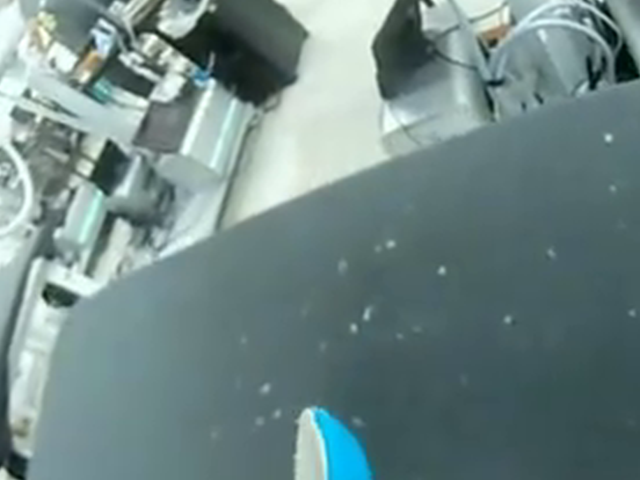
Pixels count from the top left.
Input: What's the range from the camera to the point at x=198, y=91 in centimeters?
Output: 209.3cm
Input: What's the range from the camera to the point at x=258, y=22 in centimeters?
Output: 208.3cm
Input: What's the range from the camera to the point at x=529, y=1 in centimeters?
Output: 83.6cm
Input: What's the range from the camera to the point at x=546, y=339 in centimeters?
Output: 17.7cm
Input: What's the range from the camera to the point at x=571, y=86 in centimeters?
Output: 92.5cm
